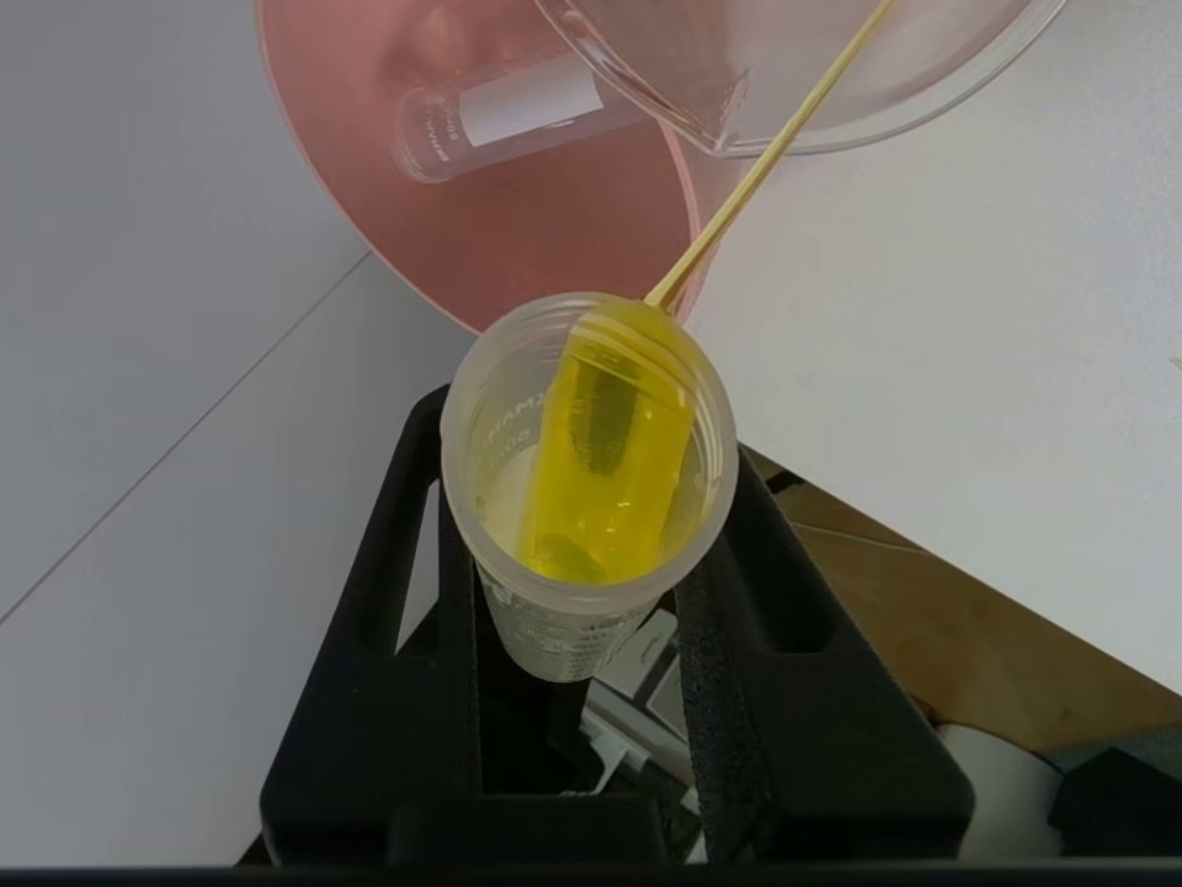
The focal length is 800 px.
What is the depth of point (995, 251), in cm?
22.8
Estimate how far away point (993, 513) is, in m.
0.310
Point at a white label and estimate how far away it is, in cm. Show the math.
Position in the image: (537, 96)
Endpoints: (519, 72), (536, 128)
Apparent size = √((536 - 519)² + (128 - 72)²) = 59 px
True size ≈ 1.6 cm
Distance from the camera = focal length · true size / apparent size = 800 · 1.6 / 59 = 21.7 cm
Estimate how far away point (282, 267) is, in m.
0.397
